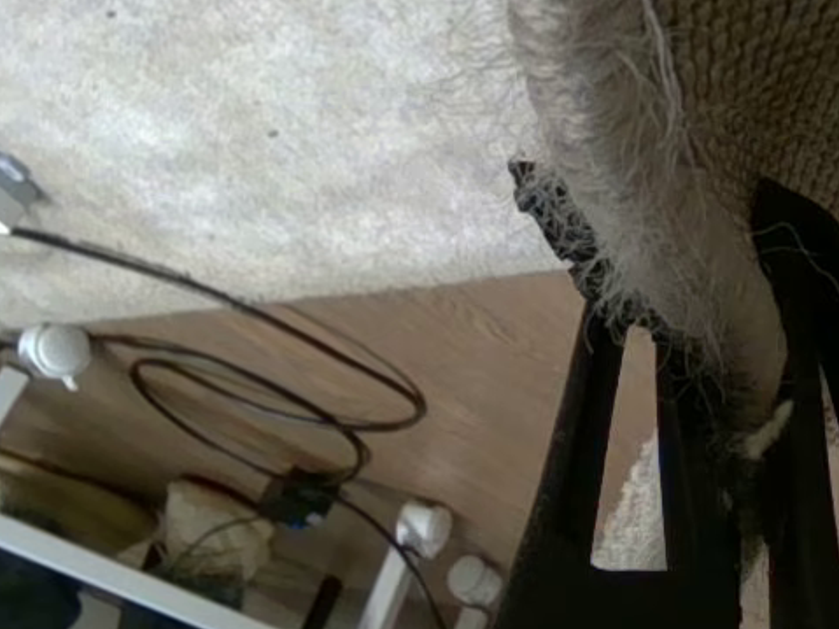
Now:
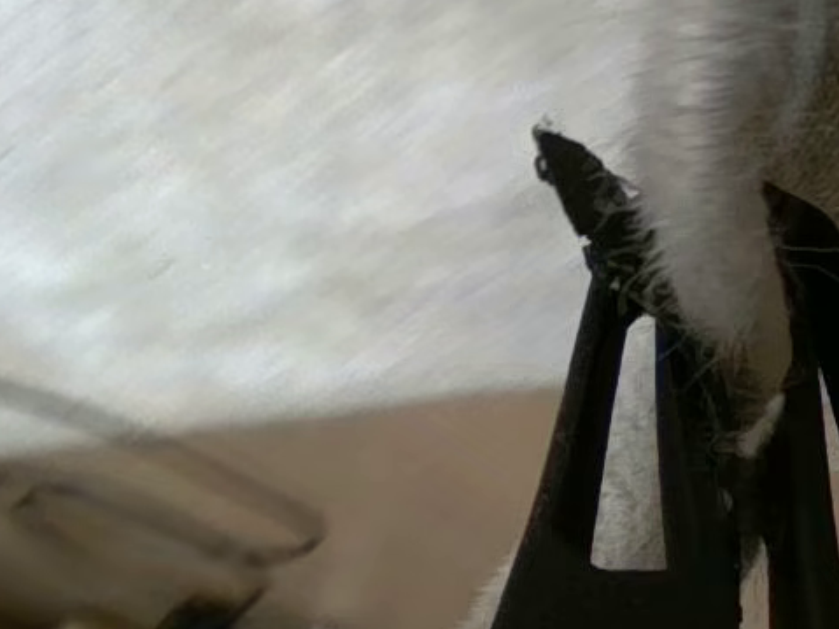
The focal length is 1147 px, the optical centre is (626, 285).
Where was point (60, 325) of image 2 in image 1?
[171, 190]
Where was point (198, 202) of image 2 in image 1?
[310, 63]
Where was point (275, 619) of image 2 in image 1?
[374, 491]
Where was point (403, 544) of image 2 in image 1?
[505, 420]
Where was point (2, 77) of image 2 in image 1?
out of view
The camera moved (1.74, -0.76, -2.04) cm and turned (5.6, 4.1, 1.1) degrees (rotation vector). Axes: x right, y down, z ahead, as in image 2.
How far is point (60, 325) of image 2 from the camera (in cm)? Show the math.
Same point in image 1: (171, 190)
Lens distortion: small
Corrected for the turn = (171, 190) rotated by (-5.6, -4.1, -1.1) degrees = (74, 311)
Disparity in x = 74 − 60 = 14 px
Pixels from centre = 74 − 626 = -552 px
Depth = (focal length × move right − pixels from centre × move ahead) ÷ disparity = (1147 × 1.74 − (-552) × (-2.04)) ÷ 14 = (1995.78 − 1126.08) ÷ 14 = 869.7 ÷ 14 = 62.1 cm
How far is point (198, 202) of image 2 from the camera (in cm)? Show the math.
Same point in image 1: (310, 63)
Lens distortion: small
Corrected for the turn = (310, 63) rotated by (-5.6, -4.1, -1.1) degrees = (222, 181)
Disparity in x = 222 − 198 = 24 px
Pixels from centre = 222 − 626 = -404 px
Depth = (focal length × move right − pixels from centre × move ahead) ÷ disparity = (1147 × 1.74 − (-404) × (-2.04)) ÷ 24 = (1995.78 − 824.16) ÷ 24 = 1171.62 ÷ 24 = 48.8 cm
